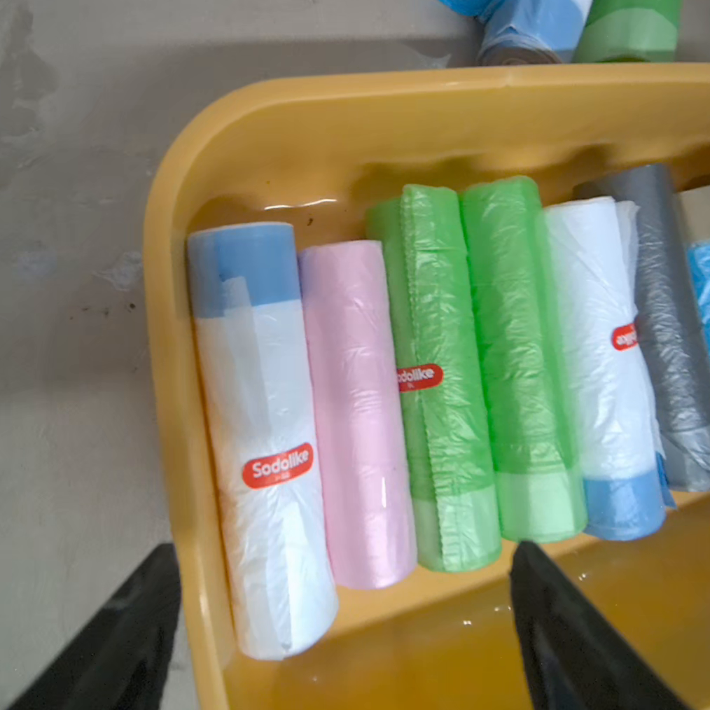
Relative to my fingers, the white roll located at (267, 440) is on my left.
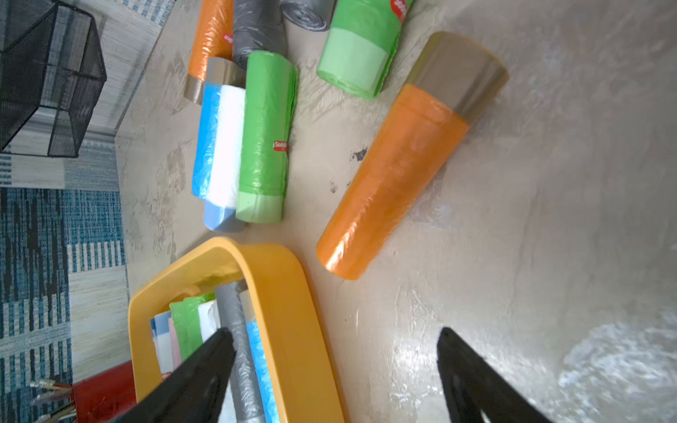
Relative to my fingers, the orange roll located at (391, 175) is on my right.
